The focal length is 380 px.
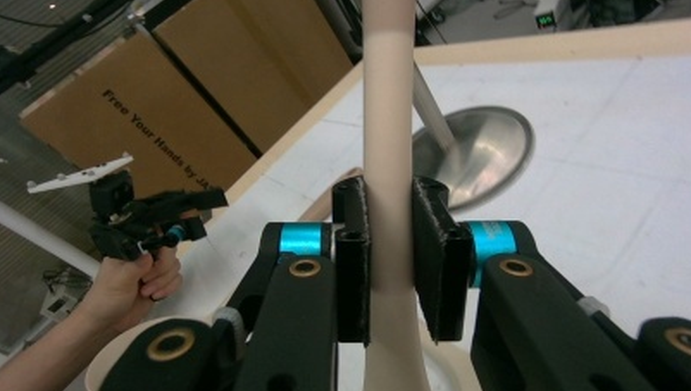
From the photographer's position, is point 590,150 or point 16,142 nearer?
point 590,150

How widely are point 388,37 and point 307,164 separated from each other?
0.434 m

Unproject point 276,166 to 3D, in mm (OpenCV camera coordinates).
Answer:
(-105, -45, 574)

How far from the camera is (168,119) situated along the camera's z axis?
5.976ft

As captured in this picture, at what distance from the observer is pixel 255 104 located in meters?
1.994

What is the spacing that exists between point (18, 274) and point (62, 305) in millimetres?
534

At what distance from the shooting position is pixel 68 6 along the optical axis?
7.422ft

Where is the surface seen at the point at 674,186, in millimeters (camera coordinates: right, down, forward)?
(204, -5, 228)

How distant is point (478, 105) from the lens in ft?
1.303

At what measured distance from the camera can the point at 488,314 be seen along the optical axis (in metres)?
0.070

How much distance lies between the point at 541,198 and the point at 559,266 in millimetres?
60

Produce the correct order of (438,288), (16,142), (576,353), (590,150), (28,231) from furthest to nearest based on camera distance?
1. (16,142)
2. (28,231)
3. (590,150)
4. (438,288)
5. (576,353)

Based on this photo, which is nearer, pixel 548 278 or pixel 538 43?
pixel 548 278

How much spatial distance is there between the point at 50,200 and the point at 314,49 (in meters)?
1.987

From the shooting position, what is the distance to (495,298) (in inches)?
2.54

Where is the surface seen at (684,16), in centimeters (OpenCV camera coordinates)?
(116.8, -61.7, 126.8)

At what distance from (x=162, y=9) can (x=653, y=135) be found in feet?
7.072

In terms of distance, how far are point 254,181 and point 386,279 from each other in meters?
0.540

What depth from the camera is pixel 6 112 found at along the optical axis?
223.9 centimetres

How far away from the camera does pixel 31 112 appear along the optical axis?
5.112 feet

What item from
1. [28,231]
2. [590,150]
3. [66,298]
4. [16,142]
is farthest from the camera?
[16,142]

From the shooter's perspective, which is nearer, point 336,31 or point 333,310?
point 333,310

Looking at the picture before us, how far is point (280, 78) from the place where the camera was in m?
2.016
